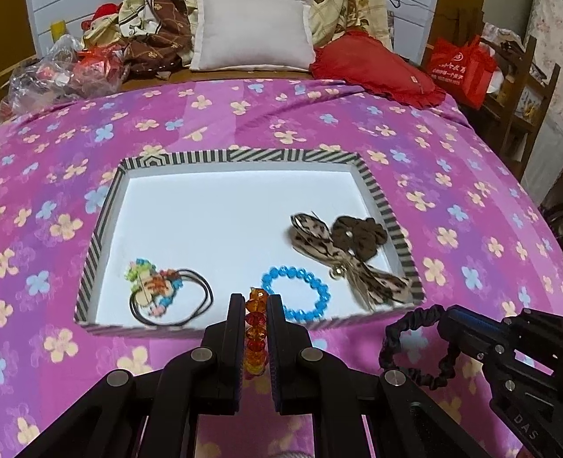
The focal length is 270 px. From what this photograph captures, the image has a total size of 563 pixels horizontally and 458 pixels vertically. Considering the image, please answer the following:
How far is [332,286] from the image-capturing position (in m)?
0.272

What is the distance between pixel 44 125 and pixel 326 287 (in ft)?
2.343

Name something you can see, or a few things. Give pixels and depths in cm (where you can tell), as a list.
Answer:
- brown scrunchie [349, 247]: 28.1 cm
- blue bead bracelet [296, 297]
- striped-rim box [256, 156]: 34.9 cm
- black scrunchie [410, 347]: 23.8 cm
- orange-red bead bracelet [255, 329]

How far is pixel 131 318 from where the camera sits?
219 mm

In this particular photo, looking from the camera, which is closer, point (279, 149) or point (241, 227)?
point (241, 227)

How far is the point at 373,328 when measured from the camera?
249mm

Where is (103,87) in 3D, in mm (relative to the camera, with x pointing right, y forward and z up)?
(-487, 566, 411)

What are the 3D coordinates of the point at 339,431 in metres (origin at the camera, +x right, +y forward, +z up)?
(0.015, 0.050, -0.047)

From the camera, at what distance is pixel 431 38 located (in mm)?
956

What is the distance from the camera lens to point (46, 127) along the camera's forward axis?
0.425 metres

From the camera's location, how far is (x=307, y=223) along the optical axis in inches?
10.47

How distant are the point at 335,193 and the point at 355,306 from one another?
0.520 feet

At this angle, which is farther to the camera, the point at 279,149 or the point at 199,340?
the point at 279,149

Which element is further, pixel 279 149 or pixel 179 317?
pixel 279 149

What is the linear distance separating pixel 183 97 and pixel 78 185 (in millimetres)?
302

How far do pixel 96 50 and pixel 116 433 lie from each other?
98.8 cm

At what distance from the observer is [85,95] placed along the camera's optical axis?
0.559m

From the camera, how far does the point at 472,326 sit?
0.131 metres
